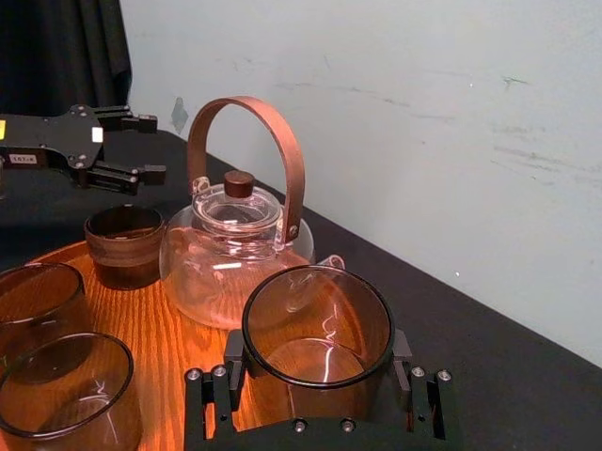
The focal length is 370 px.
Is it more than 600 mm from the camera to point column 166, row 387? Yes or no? no
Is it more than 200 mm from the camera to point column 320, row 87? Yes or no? yes
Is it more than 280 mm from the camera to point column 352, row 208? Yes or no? yes
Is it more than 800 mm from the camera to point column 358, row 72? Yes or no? no
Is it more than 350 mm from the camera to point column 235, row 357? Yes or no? no
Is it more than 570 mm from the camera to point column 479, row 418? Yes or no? no
